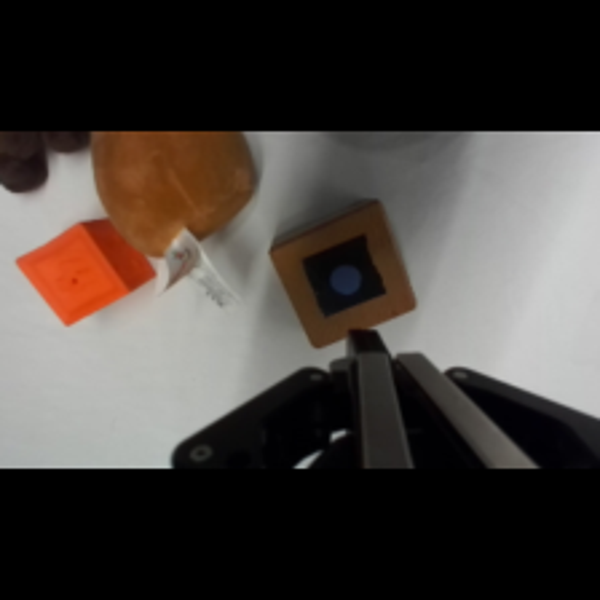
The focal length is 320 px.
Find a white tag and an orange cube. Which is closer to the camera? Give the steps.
White tag: at (202, 271), depth ≈ 20.5 cm
Orange cube: at (84, 271), depth ≈ 22.8 cm
Compare the depths: 20.5 < 22.8
Closer: white tag
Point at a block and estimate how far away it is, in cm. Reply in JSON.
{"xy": [344, 274], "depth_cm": 24.2}
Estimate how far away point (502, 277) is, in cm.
28.6
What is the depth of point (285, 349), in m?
0.303
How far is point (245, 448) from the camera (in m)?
0.082
